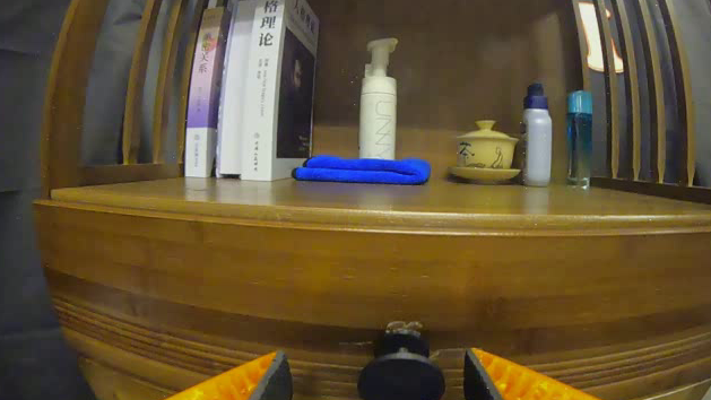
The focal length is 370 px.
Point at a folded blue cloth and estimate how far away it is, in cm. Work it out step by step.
Location: (363, 171)
Edge pixels: (298, 168), (430, 173)
Apparent size = sqrt((430 - 298)**2 + (173 - 168)**2) = 132 px
True size ~ 14.1 cm
Depth = focal length * true size / apparent size = 370 * 14.1 / 132 = 39.5 cm
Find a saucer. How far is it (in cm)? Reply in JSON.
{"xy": [486, 176], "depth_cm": 41.4}
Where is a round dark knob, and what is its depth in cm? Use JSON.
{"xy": [401, 380], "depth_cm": 13.9}
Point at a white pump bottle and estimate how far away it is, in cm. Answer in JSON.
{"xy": [379, 102], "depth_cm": 42.2}
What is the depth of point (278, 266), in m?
0.18
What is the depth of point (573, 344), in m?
0.17
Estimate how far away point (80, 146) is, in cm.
23.0
